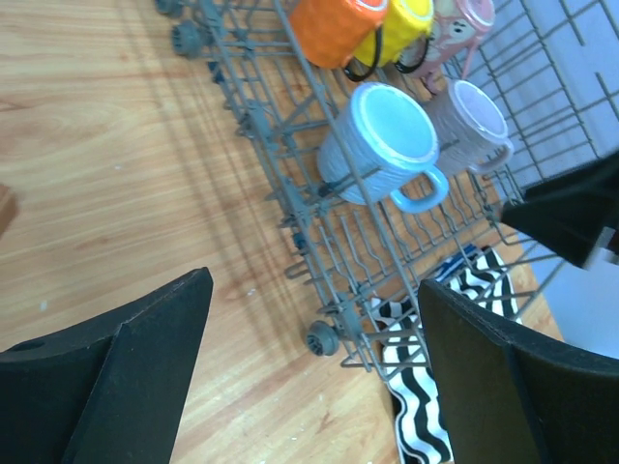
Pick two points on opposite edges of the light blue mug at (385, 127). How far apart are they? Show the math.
Physical size ≈ 14.3 cm
Endpoints: (365, 83), (423, 210)
Size in pixels = sqrt((423 - 365)^2 + (210 - 83)^2) = 140 px
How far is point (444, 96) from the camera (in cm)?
44.7
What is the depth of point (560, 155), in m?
0.611
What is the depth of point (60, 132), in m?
0.308
